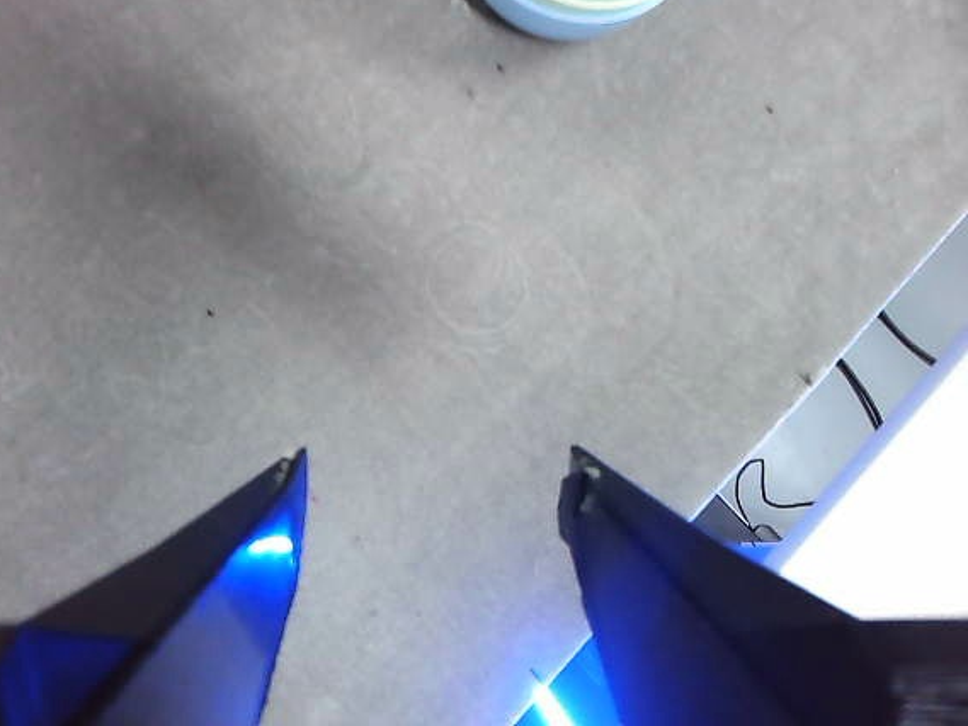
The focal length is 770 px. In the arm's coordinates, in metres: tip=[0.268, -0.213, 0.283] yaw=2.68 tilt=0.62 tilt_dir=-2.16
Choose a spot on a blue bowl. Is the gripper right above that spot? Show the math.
Blue bowl: at (553, 21)
Where the gripper would land: (391, 505)
Gap right in the image ≈ 0.088 m
Gap up in the image ≈ 0.261 m
Image right, in the arm's axes = (cos(yaw), sin(yaw)) = (cos(2.68), sin(2.68)) = (-0.895, 0.445)
Image up, in the arm's axes = (-sin(yaw), cos(yaw)) = (-0.445, -0.895)
Move = gap right × image right + gap up × image up = 0.088 × (-0.895, 0.445) + 0.261 × (-0.445, -0.895) = (-0.195, -0.194) m
New position = tip + move = (0.268, -0.213) + (-0.195, -0.194) = (0.073, -0.407) m
Distance to move = √((-0.195)² + (-0.194)²) = 0.275 m
Lined up (within 0.02 m)? 0.275 ≥ 0.02, so no
